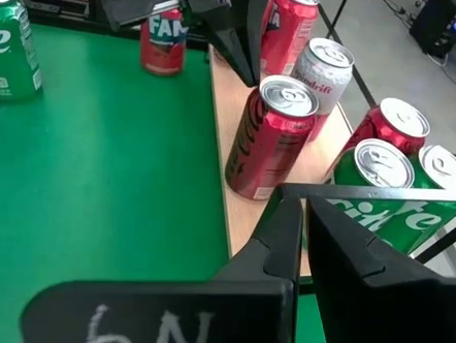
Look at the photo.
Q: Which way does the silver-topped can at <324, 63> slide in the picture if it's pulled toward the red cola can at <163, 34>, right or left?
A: left
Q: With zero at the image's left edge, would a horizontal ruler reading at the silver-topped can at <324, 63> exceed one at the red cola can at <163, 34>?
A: yes
